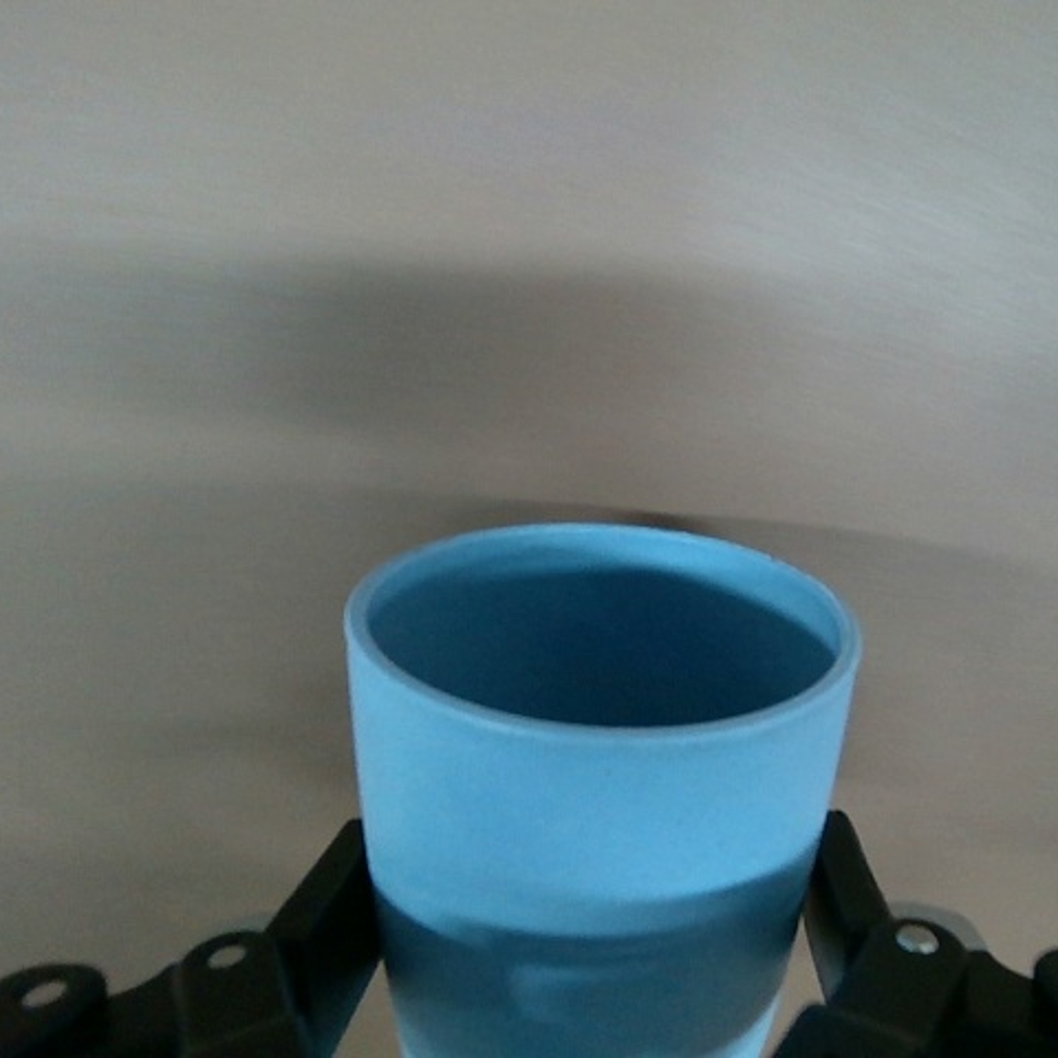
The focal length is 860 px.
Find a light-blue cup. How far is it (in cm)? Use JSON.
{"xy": [600, 710], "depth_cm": 16.6}
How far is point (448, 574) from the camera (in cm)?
14.3
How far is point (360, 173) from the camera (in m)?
0.154
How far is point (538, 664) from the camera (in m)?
0.160
